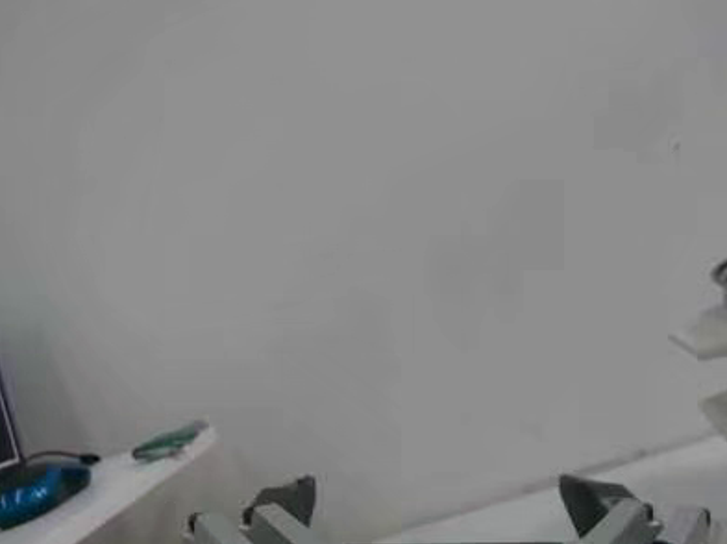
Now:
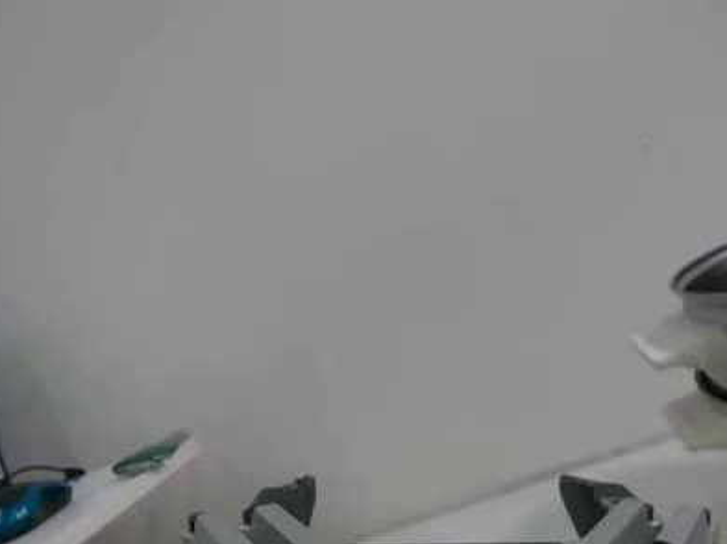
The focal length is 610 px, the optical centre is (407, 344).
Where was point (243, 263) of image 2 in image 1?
[265, 252]
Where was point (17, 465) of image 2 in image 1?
[33, 450]
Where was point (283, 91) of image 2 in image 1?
[312, 80]
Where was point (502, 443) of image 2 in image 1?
[522, 441]
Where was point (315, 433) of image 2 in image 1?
[333, 427]
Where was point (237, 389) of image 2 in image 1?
[256, 380]
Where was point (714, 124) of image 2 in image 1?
out of view
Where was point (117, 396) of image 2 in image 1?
[134, 384]
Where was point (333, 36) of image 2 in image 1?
[364, 25]
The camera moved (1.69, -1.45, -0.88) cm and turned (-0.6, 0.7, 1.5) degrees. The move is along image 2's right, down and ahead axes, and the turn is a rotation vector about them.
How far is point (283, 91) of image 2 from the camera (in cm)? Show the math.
Match in image 1: (312, 80)
Lens distortion: small
Corrected for the turn = (312, 80) rotated by (0.6, -0.7, -1.5) degrees = (297, 75)
Parallax in y = 75 - 91 = -16 px
Pixels from centre = 75 - 344 = -269 px
Depth = (focal length * move down - pixels from centre * move ahead) / parallax = (610 * (-1.45) - (-269) * (-0.88)) / (-16) = (-884.5 - 236.72) / (-16) = -1121.22 / (-16) = 70.1 cm
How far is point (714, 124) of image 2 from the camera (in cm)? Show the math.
Match in image 1: out of view, so can't triangulate
Estimated depth: about 65.1 cm
